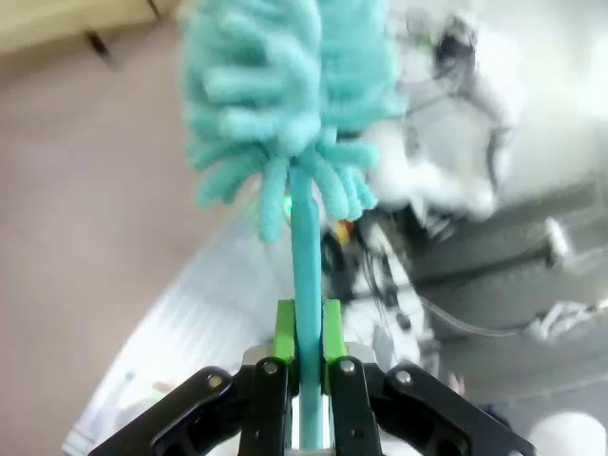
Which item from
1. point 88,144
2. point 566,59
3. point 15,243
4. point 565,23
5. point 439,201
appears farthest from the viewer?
point 566,59

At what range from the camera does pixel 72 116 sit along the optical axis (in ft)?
1.430

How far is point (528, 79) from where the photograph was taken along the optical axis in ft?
8.445

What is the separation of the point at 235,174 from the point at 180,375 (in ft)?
2.122

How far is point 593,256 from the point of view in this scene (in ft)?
7.539

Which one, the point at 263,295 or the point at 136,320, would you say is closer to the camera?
the point at 136,320

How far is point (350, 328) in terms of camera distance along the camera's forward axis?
100.2 cm

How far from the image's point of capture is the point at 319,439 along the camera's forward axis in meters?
0.133

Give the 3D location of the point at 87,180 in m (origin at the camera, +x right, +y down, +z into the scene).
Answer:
(-0.326, -0.080, 0.444)

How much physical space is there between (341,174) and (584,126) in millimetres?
3946

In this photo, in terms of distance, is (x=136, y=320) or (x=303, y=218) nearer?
(x=303, y=218)

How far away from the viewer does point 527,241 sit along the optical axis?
2901 millimetres

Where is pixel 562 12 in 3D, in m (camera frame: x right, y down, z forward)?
(2.340, -1.999, 1.987)

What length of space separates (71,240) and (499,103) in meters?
0.868

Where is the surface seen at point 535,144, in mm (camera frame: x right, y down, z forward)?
(2411, -926, 2955)

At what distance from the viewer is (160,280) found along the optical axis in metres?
0.508

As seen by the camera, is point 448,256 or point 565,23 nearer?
point 565,23

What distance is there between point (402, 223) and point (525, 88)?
1880 mm

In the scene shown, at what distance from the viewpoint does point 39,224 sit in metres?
0.366

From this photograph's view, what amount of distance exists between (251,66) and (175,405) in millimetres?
103

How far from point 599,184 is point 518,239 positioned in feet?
4.087

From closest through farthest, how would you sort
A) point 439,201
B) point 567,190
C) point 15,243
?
point 15,243, point 439,201, point 567,190

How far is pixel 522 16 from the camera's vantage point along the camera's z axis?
7.236 feet
